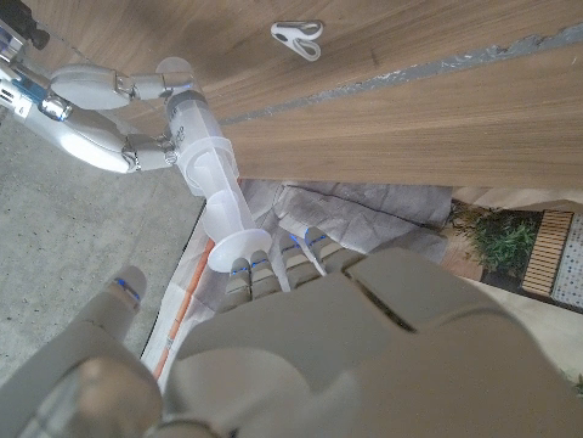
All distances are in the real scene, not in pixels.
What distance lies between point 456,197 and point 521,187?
8.3cm

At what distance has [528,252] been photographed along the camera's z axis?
427 millimetres

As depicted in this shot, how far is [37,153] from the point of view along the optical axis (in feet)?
2.096

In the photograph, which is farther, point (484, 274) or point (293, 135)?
point (293, 135)

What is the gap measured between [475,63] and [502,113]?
8.1 centimetres

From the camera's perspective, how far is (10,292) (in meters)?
0.620

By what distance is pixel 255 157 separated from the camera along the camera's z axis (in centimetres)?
70.4

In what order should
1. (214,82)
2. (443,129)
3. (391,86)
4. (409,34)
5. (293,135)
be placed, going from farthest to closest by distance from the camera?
(293,135), (214,82), (443,129), (391,86), (409,34)

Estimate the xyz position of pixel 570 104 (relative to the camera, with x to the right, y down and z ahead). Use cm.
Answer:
(28.0, -10.7, 31.8)

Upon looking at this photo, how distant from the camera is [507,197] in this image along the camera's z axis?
47.8 centimetres

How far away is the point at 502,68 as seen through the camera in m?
0.303

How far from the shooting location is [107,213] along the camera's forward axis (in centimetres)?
77.6

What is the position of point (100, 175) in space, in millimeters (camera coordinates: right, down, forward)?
(-577, -120, 752)

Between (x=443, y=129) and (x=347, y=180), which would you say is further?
(x=347, y=180)

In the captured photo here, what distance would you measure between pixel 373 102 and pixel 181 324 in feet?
2.540

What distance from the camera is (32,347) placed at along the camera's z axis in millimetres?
667

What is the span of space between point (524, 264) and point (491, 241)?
0.046 metres

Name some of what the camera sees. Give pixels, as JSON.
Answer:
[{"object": "flat round disc", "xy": [235, 248]}]
